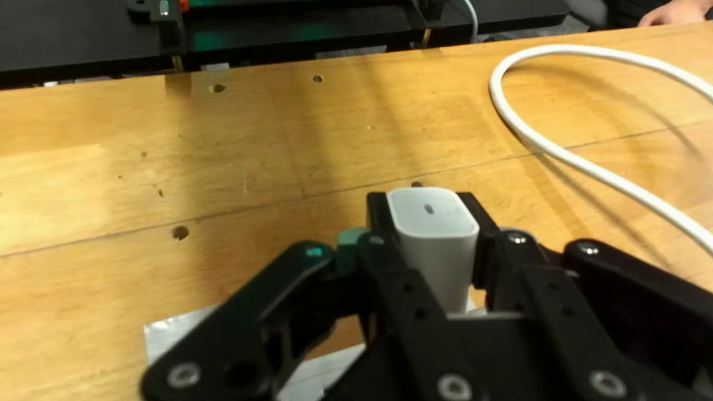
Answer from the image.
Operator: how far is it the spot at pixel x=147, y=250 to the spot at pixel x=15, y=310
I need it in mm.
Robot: I get 67mm.
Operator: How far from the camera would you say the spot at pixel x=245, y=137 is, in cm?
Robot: Depth: 30.2cm.
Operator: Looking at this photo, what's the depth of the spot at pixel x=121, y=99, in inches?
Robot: Close to 12.1in.
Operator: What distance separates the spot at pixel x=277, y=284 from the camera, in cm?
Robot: Estimated at 10.3cm.
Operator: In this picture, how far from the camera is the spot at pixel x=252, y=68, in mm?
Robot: It's 347mm away.
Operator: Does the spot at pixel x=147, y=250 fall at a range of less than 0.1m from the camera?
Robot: no
